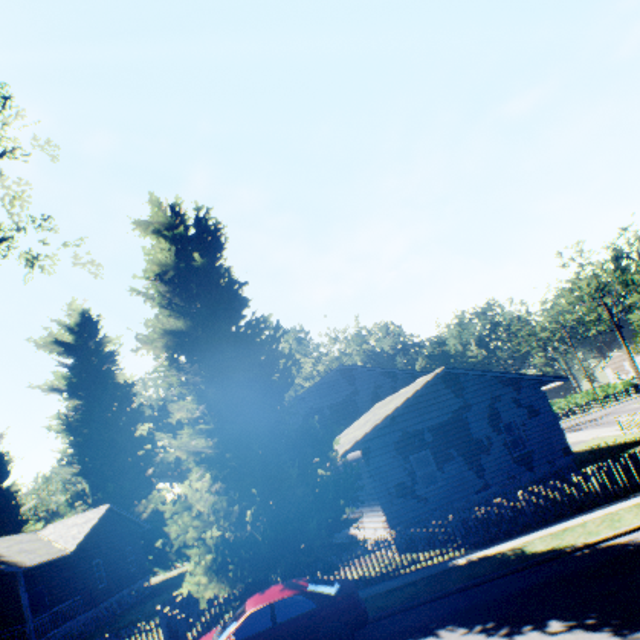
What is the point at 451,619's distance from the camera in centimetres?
1097

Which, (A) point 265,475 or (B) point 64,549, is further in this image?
(B) point 64,549

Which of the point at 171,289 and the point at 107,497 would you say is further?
the point at 107,497

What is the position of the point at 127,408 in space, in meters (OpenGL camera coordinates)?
(-17.29, -8.08, -41.86)

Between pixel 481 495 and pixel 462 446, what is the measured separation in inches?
87.4

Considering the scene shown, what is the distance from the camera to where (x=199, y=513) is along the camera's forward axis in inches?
611

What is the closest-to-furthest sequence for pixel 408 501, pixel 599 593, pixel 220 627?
1. pixel 599 593
2. pixel 220 627
3. pixel 408 501

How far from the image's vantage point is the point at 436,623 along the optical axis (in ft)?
36.0

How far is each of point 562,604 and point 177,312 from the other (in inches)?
544

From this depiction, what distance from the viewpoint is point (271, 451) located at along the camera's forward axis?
1709 cm

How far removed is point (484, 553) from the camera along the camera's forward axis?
15101 millimetres

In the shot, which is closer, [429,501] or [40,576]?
[429,501]

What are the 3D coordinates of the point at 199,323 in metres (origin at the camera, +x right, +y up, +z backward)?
(-4.28, -0.20, -16.89)

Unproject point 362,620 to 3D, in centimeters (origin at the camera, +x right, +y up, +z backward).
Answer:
(102, -736, -1134)

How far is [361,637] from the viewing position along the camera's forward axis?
456 inches

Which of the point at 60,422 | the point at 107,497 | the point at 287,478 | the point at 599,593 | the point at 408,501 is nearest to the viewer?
the point at 599,593

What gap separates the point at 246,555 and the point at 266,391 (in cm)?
538

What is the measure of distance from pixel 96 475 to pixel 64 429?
463cm

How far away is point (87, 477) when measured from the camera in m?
37.8

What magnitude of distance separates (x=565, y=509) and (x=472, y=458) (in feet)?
17.7

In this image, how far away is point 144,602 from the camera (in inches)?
1137

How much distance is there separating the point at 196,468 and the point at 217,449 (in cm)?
299

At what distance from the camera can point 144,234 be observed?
1979cm
